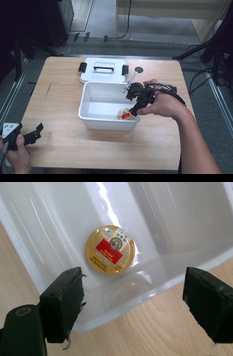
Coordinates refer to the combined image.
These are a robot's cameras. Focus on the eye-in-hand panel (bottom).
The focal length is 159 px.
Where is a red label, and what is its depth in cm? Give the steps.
Pixel: (110, 249)
Edge pixels: (99, 243), (118, 259)
Size in the image = √((118 - 99)² + (259 - 243)²) = 25 px
Physical size ≈ 3.5 cm
Depth = focal length × physical size / size in the image = 159 × 3.5 / 25 = 22.3 cm
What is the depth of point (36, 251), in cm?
23.0
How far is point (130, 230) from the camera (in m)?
0.249
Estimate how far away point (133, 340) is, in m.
0.259
